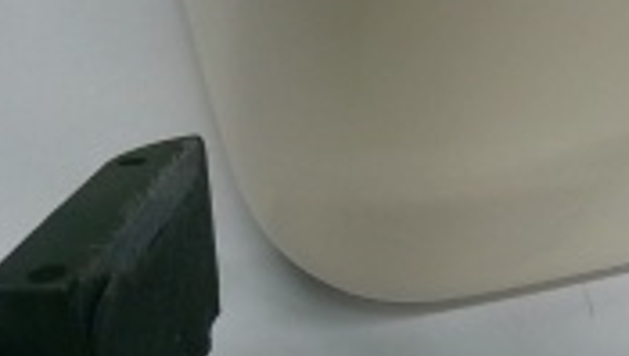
- Say the depth of point <19, 321>.
[a] 7.5 cm
[b] 4.6 cm
- a
- distance camera point <584, 41>
[a] 5.6 cm
[b] 9.1 cm
- b
- Which is the more distant of point <113, 221> and point <185, 95>?
[a] point <113, 221>
[b] point <185, 95>
- b
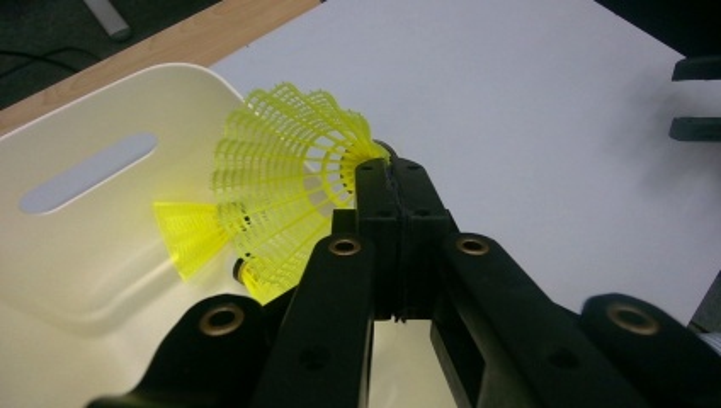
- Say the depth of the yellow cone at pixel <187, 235>.
[a] 90.0 cm
[b] 26.9 cm
[c] 60.2 cm
[d] 40.2 cm
- b
- distance camera the bin at pixel <92, 102>
[a] 13.7 cm
[b] 19.7 cm
- b
- Which is the more distant of point <68, 313> and point <641, 192>?
[a] point <641, 192>
[b] point <68, 313>
- a
